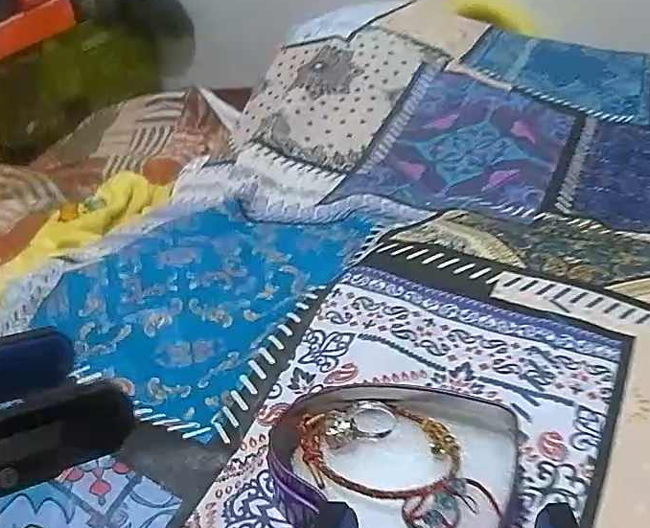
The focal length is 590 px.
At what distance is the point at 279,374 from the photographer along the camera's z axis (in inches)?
12.13

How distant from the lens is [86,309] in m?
0.388

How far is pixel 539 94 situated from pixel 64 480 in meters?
0.685

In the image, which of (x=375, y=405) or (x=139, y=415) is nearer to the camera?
(x=375, y=405)

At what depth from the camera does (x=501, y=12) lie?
1385 mm

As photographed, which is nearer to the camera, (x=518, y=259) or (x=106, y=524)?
(x=106, y=524)

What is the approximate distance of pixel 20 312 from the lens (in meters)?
0.431

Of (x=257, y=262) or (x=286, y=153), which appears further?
(x=286, y=153)

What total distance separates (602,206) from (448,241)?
22.2cm

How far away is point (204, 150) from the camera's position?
3.615ft

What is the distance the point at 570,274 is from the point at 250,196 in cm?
32.0

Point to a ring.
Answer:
[373, 424]

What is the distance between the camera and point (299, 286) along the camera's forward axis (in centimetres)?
38.6

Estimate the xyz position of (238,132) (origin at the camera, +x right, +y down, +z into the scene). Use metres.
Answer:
(-0.112, -0.166, 0.732)

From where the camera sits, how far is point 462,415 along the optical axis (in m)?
0.237

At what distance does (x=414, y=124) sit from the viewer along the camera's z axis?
2.142 ft

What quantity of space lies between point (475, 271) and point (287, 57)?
1.727 ft

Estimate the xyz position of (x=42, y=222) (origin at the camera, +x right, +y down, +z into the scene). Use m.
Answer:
(-0.476, -0.086, 0.918)

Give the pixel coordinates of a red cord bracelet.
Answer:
(383, 487)
